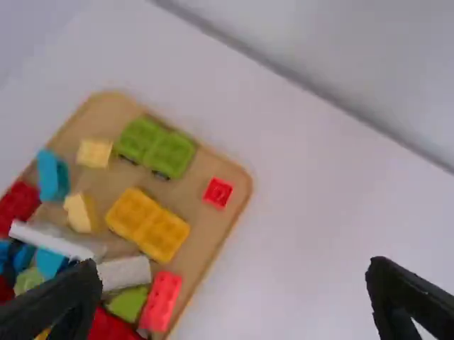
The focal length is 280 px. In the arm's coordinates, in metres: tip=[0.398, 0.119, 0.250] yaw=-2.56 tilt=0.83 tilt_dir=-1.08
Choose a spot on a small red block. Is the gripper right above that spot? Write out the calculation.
Small red block: pixel (218, 192)
Where the gripper would land: (213, 278)
Error right in the picture ≈ 0.004 m
Error up in the picture ≈ 0.108 m
Picture right, in the arm's axes = (cos(yaw), sin(yaw)) = (cos(-2.56), sin(-2.56)) = (-0.836, -0.549)
Picture up, in the arm's axes = (-sin(yaw), cos(yaw)) = (0.549, -0.836)
Move = error right · picture right + error up · picture up = 0.004 · (-0.836, -0.549) + 0.108 · (0.549, -0.836) = (0.056, -0.092) m
Goal = tip + move = (0.398, 0.119) + (0.056, -0.092) = (0.454, 0.027) m
Length of the move = √(0.056² + (-0.092)²) = 0.108 m
Lined up (within 0.02 m)? 0.108 ≥ 0.02, so no
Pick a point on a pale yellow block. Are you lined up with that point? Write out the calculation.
Pale yellow block: pixel (94, 153)
Where the gripper would land: (213, 278)
Error right in the picture ≈ -0.162 m
Error up in the picture ≈ 0.158 m
Picture right, in the arm's axes = (cos(yaw), sin(yaw)) = (cos(-2.56), sin(-2.56)) = (-0.836, -0.549)
Picture up, in the arm's axes = (-sin(yaw), cos(yaw)) = (0.549, -0.836)
Move = error right · picture right + error up · picture up = -0.162 · (-0.836, -0.549) + 0.158 · (0.549, -0.836) = (0.222, -0.043) m
Goal = tip + move = (0.398, 0.119) + (0.222, -0.043) = (0.620, 0.076) m
Length of the move = √(0.222² + (-0.043)²) = 0.226 m
Lined up (within 0.02 m)? 0.226 ≥ 0.02, so no
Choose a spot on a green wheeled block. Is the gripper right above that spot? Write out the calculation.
Green wheeled block: pixel (156, 147)
Where the gripper would land: (213, 278)
Error right in the picture ≈ -0.081 m
Error up in the picture ≈ 0.167 m
Picture right, in the arm's axes = (cos(yaw), sin(yaw)) = (cos(-2.56), sin(-2.56)) = (-0.836, -0.549)
Picture up, in the arm's axes = (-sin(yaw), cos(yaw)) = (0.549, -0.836)
Move = error right · picture right + error up · picture up = -0.081 · (-0.836, -0.549) + 0.167 · (0.549, -0.836) = (0.159, -0.095) m
Goal = tip + move = (0.398, 0.119) + (0.159, -0.095) = (0.557, 0.024) m
Length of the move = √(0.159² + (-0.095)²) = 0.185 m
Lined up (within 0.02 m)? 0.185 ≥ 0.02, so no
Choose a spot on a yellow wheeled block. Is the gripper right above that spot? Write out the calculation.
Yellow wheeled block: pixel (147, 225)
Where the gripper would land: (213, 278)
Error right in the picture ≈ -0.083 m
Error up in the picture ≈ 0.062 m
Picture right, in the arm's axes = (cos(yaw), sin(yaw)) = (cos(-2.56), sin(-2.56)) = (-0.836, -0.549)
Picture up, in the arm's axes = (-sin(yaw), cos(yaw)) = (0.549, -0.836)
Move = error right · picture right + error up · picture up = -0.083 · (-0.836, -0.549) + 0.062 · (0.549, -0.836) = (0.103, -0.006) m
Goal = tip + move = (0.398, 0.119) + (0.103, -0.006) = (0.501, 0.113) m
Length of the move = √(0.103² + (-0.006)²) = 0.103 m
Lined up (within 0.02 m)? 0.103 ≥ 0.02, so no
